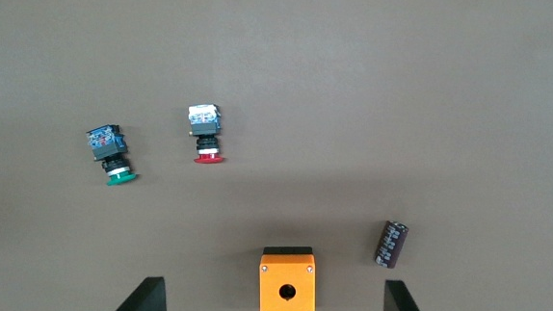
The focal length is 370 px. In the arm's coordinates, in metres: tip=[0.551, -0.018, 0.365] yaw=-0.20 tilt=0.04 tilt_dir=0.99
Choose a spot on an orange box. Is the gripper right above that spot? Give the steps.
Orange box: at (287, 283)
Spot straight below the gripper: (289, 175)
Error right in the image ~ -0.003 m
Error up in the image ~ -0.136 m
Image right, in the arm's axes = (cos(yaw), sin(yaw)) = (cos(-0.20), sin(-0.20)) = (0.980, -0.199)
Image up, in the arm's axes = (-sin(yaw), cos(yaw)) = (0.199, 0.980)
Move = error right * image right + error up * image up = -0.003 * (0.980, -0.199) + (-0.136) * (0.199, 0.980) = (-0.030, -0.133) m
Goal = tip + move = (0.551, -0.018) + (-0.030, -0.133) = (0.521, -0.151) m
Distance to move = sqrt((-0.030)**2 + (-0.133)**2) = 0.136 m
Lined up (within 0.02 m)? 0.136 >= 0.02, so no
